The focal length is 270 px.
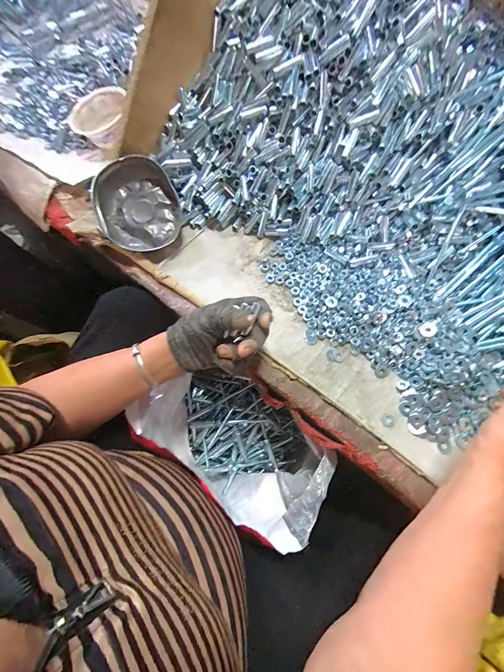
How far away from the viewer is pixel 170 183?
44.2 centimetres

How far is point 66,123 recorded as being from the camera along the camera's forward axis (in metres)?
0.48

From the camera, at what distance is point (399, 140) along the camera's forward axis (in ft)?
1.33

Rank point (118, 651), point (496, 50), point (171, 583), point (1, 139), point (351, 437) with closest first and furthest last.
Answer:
point (118, 651)
point (171, 583)
point (351, 437)
point (496, 50)
point (1, 139)

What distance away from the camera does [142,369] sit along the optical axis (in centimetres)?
34.1

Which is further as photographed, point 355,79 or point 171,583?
point 355,79

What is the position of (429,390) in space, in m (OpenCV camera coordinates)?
(0.243, 0.074, 0.366)

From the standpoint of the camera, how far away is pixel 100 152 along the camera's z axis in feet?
1.60

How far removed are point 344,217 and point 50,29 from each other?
741mm

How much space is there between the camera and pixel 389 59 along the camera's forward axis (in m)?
0.37

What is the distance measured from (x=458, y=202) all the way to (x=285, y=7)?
14.67 inches

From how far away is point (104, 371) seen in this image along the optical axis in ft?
1.09

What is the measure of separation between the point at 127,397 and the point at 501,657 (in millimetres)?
506

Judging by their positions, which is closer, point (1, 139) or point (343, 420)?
point (343, 420)

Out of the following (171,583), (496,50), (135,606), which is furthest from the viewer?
(496,50)

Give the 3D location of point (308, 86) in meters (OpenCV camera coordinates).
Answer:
(0.082, -0.359, 0.386)

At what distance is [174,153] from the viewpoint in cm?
42.8

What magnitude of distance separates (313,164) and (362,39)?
15.4 cm

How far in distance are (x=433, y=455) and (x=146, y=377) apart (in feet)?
1.27

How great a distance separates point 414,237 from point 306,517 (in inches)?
17.06

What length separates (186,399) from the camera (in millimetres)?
519

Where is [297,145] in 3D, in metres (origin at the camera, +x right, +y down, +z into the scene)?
(0.071, -0.299, 0.421)

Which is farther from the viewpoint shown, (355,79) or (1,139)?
(1,139)
